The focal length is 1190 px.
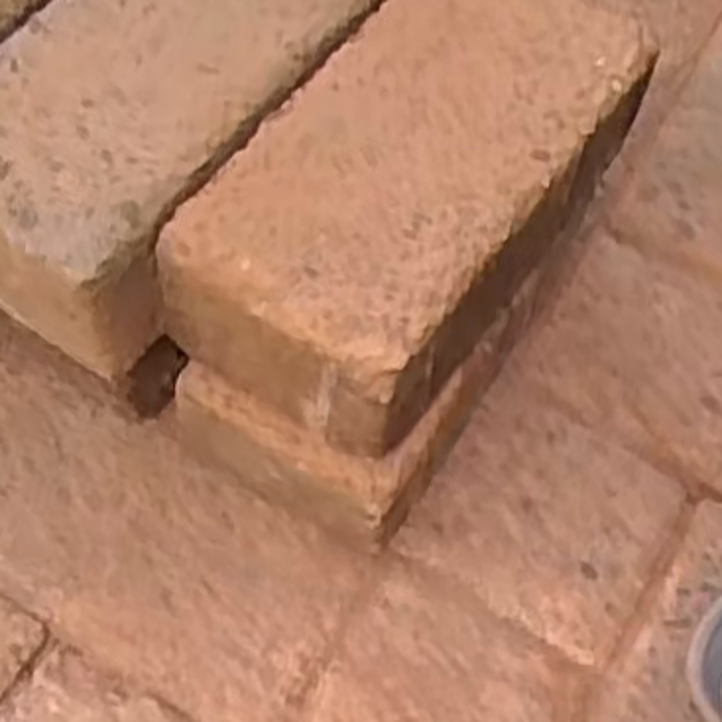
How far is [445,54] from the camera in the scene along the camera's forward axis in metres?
0.48

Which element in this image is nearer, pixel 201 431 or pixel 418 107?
pixel 418 107

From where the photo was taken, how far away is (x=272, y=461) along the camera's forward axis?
1.633ft

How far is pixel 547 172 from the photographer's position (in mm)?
446

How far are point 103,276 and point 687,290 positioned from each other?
0.34m

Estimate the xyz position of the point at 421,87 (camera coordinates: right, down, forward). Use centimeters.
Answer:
(2.4, -10.7, 46.1)

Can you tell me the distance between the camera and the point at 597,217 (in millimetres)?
638

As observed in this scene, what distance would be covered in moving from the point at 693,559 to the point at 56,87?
0.35m

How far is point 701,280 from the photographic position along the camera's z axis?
0.63 metres

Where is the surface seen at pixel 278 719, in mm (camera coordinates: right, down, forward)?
(-35, 151, 509)

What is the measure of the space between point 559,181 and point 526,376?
0.536ft

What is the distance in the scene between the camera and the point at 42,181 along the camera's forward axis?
0.43 metres

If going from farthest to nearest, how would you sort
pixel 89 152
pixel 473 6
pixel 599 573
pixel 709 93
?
pixel 709 93, pixel 599 573, pixel 473 6, pixel 89 152

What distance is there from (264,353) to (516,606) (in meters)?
0.18

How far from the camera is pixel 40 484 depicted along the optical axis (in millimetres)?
550

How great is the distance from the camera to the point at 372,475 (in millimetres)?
471

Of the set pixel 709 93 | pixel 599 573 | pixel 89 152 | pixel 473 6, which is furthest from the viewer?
pixel 709 93

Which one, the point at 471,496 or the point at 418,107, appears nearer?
the point at 418,107

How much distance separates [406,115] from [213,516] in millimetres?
209

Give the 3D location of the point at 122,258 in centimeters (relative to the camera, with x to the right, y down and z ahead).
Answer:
(-8.6, -3.7, 42.7)

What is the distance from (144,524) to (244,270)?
0.583 feet

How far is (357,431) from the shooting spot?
435 millimetres

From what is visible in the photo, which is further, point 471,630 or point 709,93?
point 709,93
